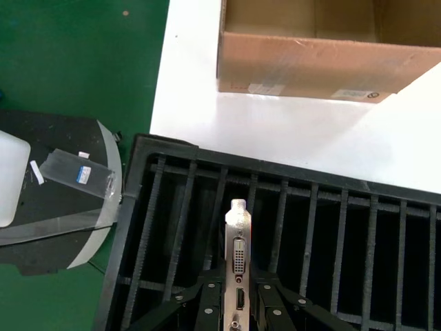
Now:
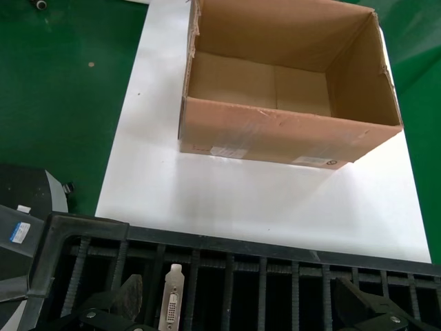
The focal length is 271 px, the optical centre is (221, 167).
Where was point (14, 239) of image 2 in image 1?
[79, 180]
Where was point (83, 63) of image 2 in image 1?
[117, 12]
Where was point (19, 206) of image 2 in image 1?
[80, 152]
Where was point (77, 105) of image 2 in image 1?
[117, 56]
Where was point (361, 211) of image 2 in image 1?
[402, 144]
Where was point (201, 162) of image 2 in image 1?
[239, 100]
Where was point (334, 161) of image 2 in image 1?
[376, 94]
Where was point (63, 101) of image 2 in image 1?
[103, 54]
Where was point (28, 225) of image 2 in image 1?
[89, 168]
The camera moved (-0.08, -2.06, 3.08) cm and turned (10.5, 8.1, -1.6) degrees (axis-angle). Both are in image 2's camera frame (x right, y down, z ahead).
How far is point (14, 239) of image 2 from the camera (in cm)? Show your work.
Match in image 1: (79, 180)
Lens distortion: small
Without the rotation = (79, 180) rotated by (-10.5, -8.1, 1.6) degrees = (20, 229)
Shift in y = 229 - 239 = -10 px
Pixels from centre = 229 - 167 = 62 px
Depth = (focal length * move down - pixels from centre * move ahead) / shift = (271 * (-2.06) - 62 * 3.08) / (-10) = (-558.26 - 190.96) / (-10) = -749.22 / (-10) = 74.9 cm
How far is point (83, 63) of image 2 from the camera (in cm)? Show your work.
Match in image 1: (117, 12)
Lens distortion: small
Without the rotation = (117, 12) rotated by (-10.5, -8.1, 1.6) degrees = (85, 62)
Shift in x = 85 - 83 = 2 px, too small to triangulate
Depth: about 126.9 cm
